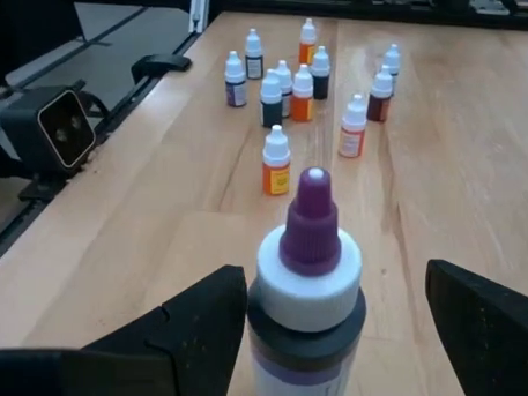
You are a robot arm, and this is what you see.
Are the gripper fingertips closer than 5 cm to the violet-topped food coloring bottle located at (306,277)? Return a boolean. True
